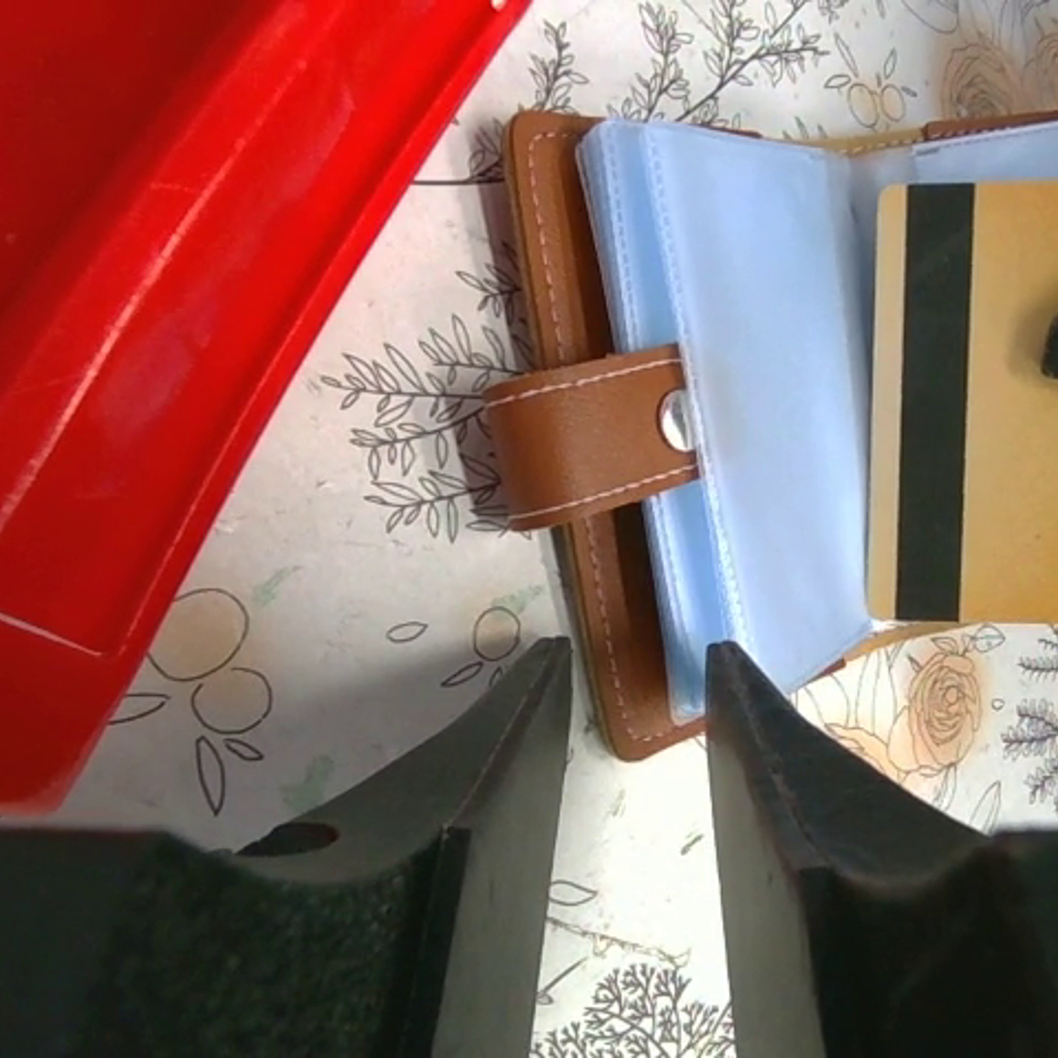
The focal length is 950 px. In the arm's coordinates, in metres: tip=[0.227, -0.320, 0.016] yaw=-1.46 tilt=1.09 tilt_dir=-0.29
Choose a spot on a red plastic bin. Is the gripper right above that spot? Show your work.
Red plastic bin: at (54, 192)
Spot straight below the gripper: (626, 657)
Error right in the image ~ -0.081 m
Error up in the image ~ 0.056 m
Image right, in the arm's axes = (cos(yaw), sin(yaw)) = (cos(-1.46), sin(-1.46)) = (0.111, -0.994)
Image up, in the arm's axes = (-sin(yaw), cos(yaw)) = (0.994, 0.111)
Move = error right * image right + error up * image up = -0.081 * (0.111, -0.994) + 0.056 * (0.994, 0.111) = (0.047, 0.087) m
Goal = tip + move = (0.227, -0.320) + (0.047, 0.087) = (0.274, -0.233) m
Distance to move = sqrt(0.047**2 + 0.087**2) = 0.099 m
Lined up (within 0.02 m)? 0.099 >= 0.02, so no
